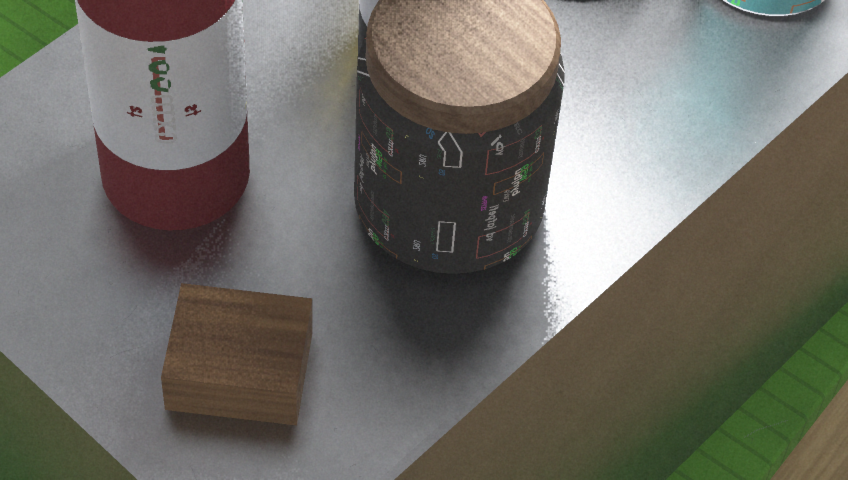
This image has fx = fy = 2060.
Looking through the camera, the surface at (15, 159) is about 32.8 in away.
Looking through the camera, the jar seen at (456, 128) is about 28.9 in away.
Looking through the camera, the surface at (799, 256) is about 39.8 in away.
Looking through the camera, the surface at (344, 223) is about 32.4 in away.
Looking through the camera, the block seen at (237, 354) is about 29.8 in away.
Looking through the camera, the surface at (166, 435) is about 30.1 in away.
